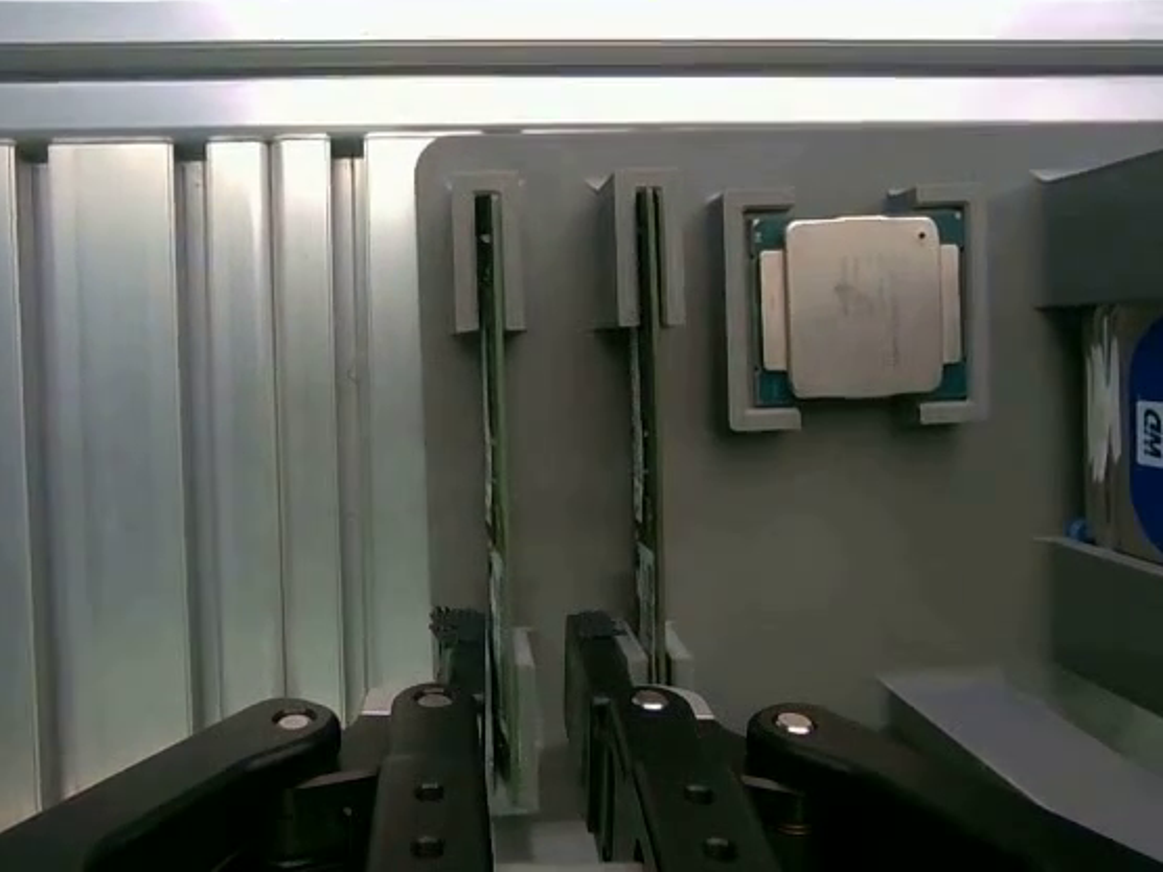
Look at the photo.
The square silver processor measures 3.8 cm across.
